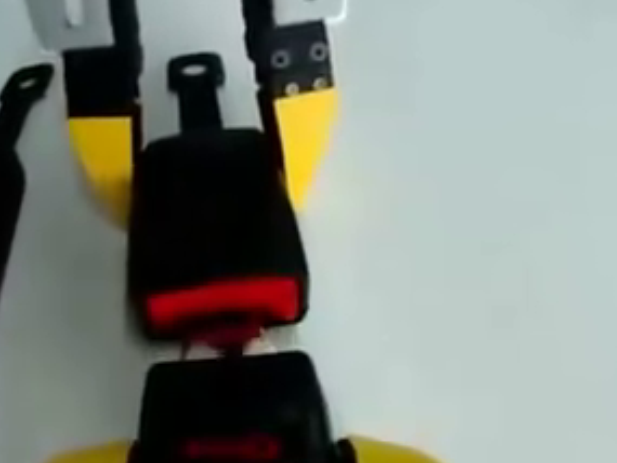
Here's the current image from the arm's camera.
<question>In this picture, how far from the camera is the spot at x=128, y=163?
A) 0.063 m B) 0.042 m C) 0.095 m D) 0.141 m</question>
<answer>D) 0.141 m</answer>
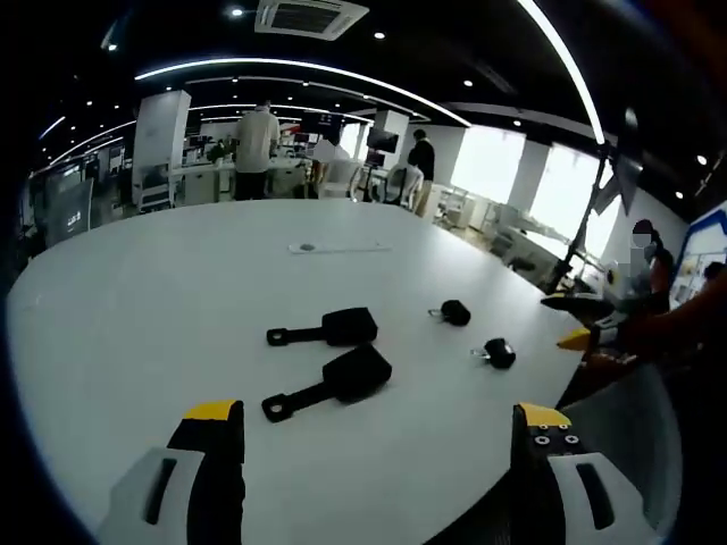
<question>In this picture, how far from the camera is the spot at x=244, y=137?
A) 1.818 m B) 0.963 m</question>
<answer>A) 1.818 m</answer>
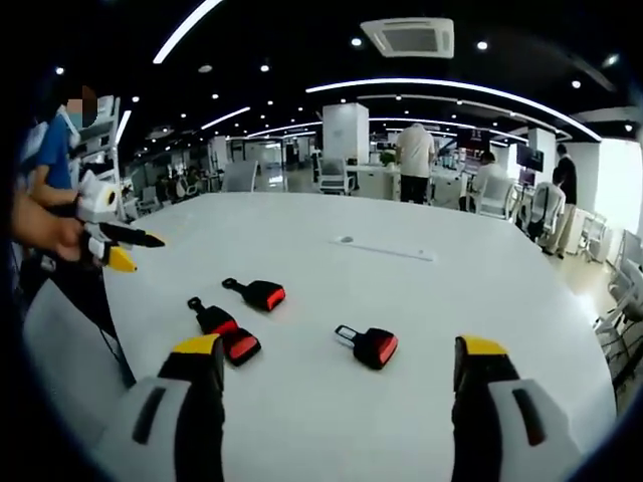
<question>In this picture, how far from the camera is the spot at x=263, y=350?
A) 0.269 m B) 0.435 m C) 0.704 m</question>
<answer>A) 0.269 m</answer>
